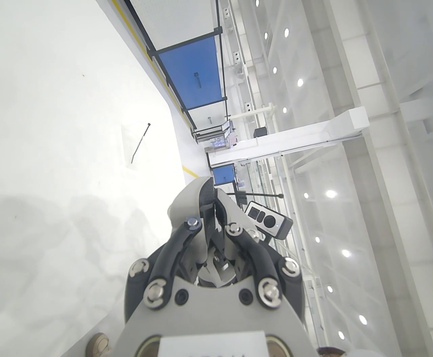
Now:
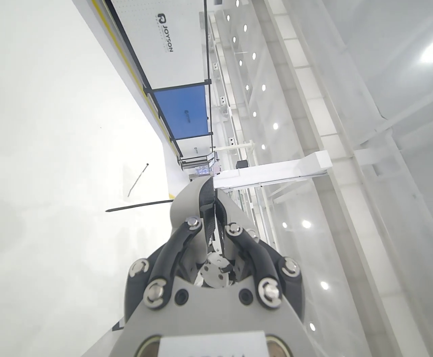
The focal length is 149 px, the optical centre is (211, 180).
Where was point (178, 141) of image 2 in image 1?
[190, 111]
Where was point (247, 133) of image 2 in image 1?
[265, 95]
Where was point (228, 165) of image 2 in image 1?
[244, 134]
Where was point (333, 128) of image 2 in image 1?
[375, 77]
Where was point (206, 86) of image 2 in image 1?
[216, 38]
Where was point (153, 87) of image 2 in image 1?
[157, 48]
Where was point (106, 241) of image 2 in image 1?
[109, 210]
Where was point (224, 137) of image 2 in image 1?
[239, 102]
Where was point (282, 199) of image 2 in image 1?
[305, 168]
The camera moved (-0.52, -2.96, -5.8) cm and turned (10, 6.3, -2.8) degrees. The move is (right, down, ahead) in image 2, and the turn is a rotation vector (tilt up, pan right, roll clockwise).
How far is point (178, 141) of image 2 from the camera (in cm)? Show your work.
Same point in image 1: (190, 111)
Lens distortion: small
Without the rotation = (190, 111) rotated by (-10, -6.3, 2.8) degrees = (177, 138)
Shift in y = 138 - 141 = -3 px, too small to triangulate
Estimated depth ≈ 283.9 cm
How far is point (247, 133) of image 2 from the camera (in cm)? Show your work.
Same point in image 1: (265, 95)
Lens distortion: small
Without the rotation = (265, 95) rotated by (-10, -6.3, 2.8) degrees = (247, 131)
Shift in y = 131 - 133 = -2 px, too small to triangulate
Estimated depth ≈ 480.8 cm
